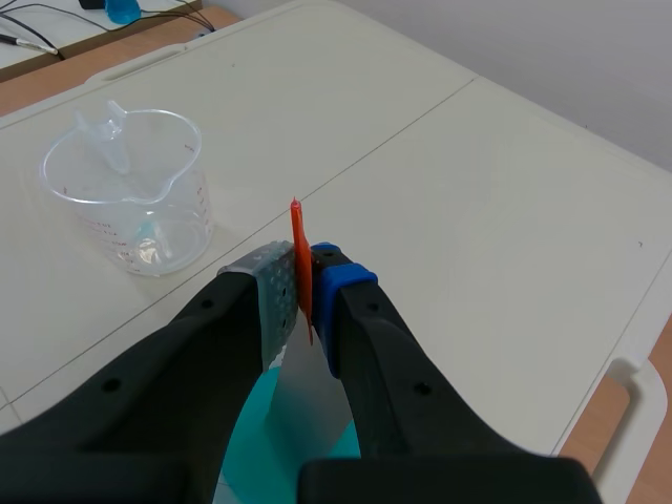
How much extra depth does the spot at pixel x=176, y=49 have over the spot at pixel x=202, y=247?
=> It's 0.174 meters farther away.
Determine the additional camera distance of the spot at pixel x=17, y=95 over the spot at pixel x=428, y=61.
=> Roughly 0.244 meters farther from the camera.
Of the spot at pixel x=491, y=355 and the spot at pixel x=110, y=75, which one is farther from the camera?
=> The spot at pixel x=110, y=75 is further.
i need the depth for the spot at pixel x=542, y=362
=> Maybe 0.285 meters.
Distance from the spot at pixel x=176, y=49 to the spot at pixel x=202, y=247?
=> Looks like 0.306 meters.
